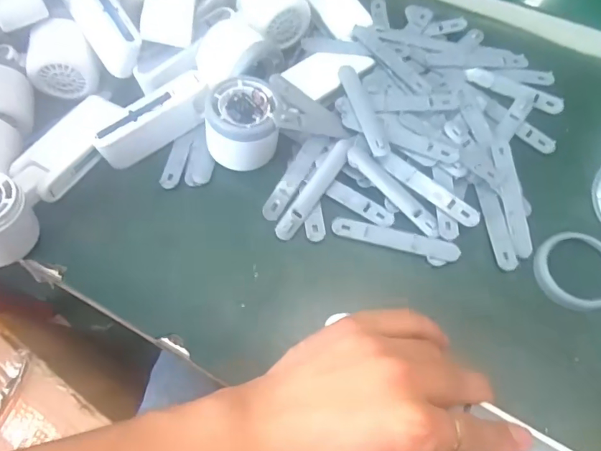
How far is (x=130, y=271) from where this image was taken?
366mm

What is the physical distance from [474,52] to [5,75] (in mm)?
403

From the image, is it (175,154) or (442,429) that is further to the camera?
(175,154)

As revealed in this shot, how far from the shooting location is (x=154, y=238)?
14.83 inches

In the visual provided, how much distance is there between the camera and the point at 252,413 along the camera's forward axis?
0.802 feet

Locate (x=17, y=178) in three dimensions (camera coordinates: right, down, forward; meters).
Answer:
(-0.219, -0.036, 0.367)

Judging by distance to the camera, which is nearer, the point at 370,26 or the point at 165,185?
the point at 165,185

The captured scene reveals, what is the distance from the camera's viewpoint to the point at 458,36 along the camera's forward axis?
1.472 ft

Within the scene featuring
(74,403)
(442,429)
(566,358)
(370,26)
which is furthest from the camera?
(74,403)

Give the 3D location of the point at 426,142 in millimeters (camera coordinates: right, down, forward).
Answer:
(99, -65, 381)

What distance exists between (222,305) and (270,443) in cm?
13.2

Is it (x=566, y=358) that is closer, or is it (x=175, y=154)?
(x=566, y=358)

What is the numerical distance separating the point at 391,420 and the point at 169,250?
0.221 meters

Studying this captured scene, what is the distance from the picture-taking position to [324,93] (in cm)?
40.6

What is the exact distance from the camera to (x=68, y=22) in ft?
1.331

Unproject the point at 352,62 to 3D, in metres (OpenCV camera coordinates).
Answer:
(0.045, -0.142, 0.418)

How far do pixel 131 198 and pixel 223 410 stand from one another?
0.684 ft

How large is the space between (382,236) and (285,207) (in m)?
0.078

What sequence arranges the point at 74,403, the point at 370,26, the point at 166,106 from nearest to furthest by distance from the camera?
the point at 166,106, the point at 370,26, the point at 74,403

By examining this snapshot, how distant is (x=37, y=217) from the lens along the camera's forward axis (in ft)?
1.234

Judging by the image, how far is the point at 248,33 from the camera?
0.417m

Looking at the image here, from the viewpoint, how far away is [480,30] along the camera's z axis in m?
0.453

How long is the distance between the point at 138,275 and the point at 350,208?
0.171 meters
